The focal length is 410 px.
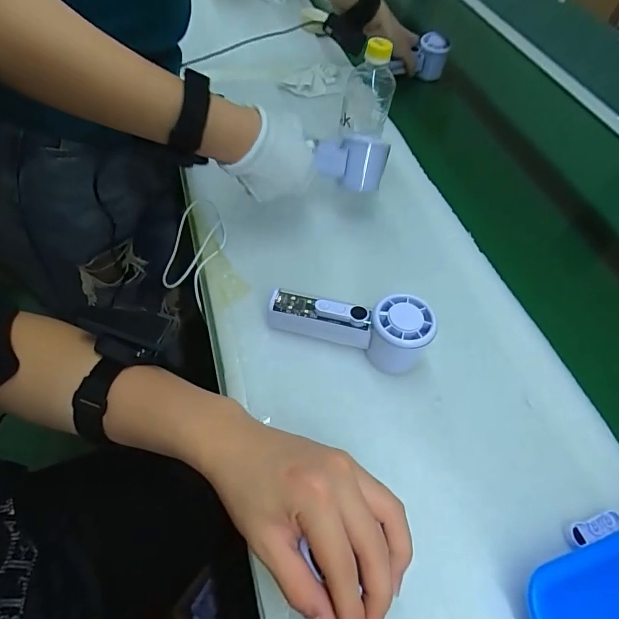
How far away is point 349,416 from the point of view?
1.224 ft

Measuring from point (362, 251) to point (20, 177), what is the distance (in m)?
0.407

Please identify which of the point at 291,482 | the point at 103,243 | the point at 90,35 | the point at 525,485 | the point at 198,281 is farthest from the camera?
the point at 103,243

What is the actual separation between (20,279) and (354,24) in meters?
0.630

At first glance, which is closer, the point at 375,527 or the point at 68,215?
the point at 375,527

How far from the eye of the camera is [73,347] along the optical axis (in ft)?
1.074

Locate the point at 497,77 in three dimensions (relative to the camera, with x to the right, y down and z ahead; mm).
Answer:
(485, -596, 1057)

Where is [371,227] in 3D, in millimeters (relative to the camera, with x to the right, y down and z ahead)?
(78, -103, 516)

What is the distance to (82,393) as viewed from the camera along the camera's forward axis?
31.0 cm

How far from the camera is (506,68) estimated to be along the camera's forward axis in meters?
1.033

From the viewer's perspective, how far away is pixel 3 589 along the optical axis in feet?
0.994

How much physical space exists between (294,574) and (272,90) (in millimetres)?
680

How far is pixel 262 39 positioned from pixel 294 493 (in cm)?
67.4

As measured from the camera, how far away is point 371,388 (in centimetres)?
38.5

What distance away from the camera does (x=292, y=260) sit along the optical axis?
0.546 meters

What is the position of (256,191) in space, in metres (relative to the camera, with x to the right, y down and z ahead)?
(-0.053, -0.119, 0.415)

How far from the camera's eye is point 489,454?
37.0cm

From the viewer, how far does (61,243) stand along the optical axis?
520mm

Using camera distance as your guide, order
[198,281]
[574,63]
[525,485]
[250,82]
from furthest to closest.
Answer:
[574,63] → [250,82] → [198,281] → [525,485]

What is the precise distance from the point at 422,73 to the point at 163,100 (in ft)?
1.881

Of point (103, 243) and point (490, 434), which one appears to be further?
point (103, 243)

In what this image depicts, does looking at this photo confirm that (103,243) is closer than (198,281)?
No

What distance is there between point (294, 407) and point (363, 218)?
0.831 ft
